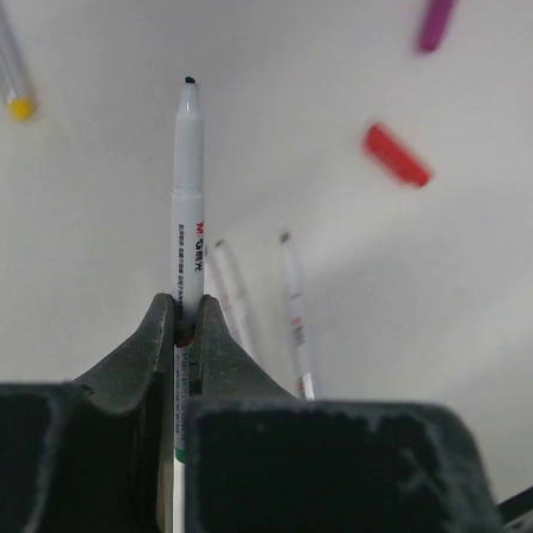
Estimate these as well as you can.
**Question:** Which image half, right or left, should the arm drop a lid in so it shares a side with the purple cap near column 441, row 8?
A. right B. left
**Answer:** A

**Question:** A caption banner slides in from one edge of the photo. From which edge, bottom or top, must it come to cover the red cap near column 396, row 154 before the purple cap near column 441, row 8?
A. top B. bottom
**Answer:** B

